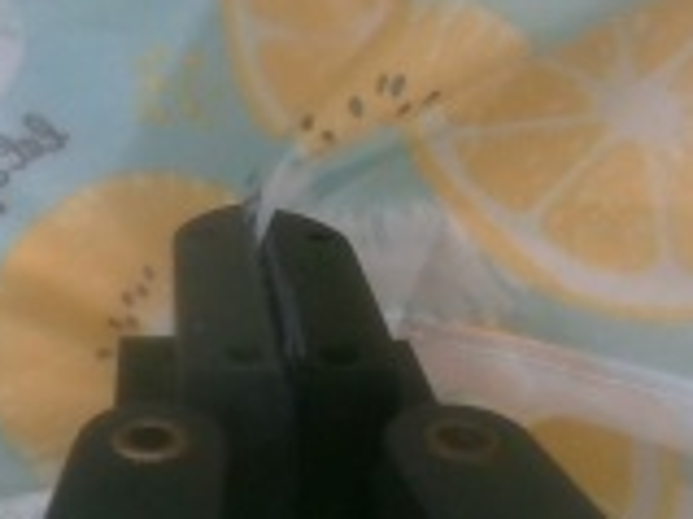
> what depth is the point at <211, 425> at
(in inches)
around 2.9 inches
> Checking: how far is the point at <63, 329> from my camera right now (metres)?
around 0.103 metres
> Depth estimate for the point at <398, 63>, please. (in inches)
around 4.7 inches
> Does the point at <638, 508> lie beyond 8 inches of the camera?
no
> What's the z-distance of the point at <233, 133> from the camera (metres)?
around 0.118 metres
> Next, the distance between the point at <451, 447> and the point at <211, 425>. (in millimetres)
around 18 millimetres
